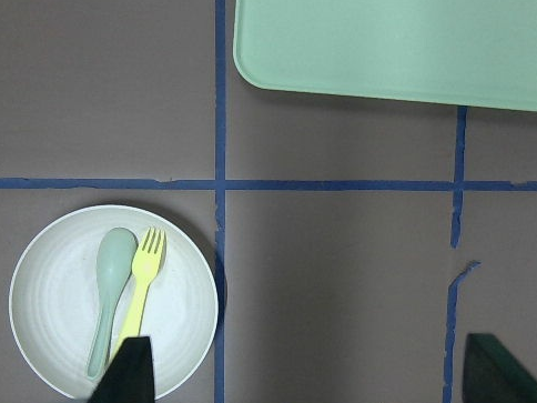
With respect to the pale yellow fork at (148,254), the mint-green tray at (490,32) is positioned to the right in the frame.
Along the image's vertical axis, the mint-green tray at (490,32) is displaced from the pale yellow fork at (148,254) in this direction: up.
